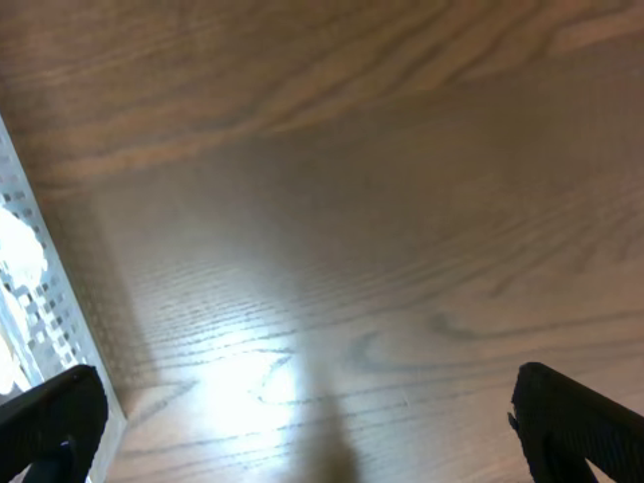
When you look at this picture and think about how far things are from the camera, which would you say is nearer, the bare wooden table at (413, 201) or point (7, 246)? Point (7, 246)
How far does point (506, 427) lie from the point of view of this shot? 16.0 in
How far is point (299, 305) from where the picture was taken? 14.3 in
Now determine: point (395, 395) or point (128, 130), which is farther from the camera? Point (395, 395)
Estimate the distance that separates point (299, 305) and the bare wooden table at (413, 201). 4.9 in
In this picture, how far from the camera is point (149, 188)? 13.0 in
